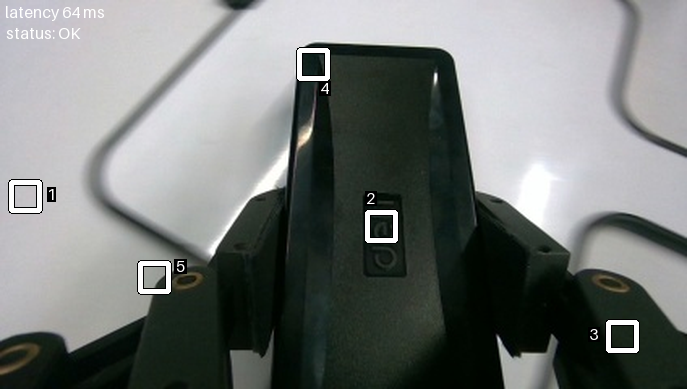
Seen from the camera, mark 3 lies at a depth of 5.0 cm.
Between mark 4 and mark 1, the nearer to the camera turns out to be mark 4.
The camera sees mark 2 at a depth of 8.0 cm.
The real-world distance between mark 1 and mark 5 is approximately 5.8 cm.
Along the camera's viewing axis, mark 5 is 11.2 cm out.
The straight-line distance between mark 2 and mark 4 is 5.1 cm.
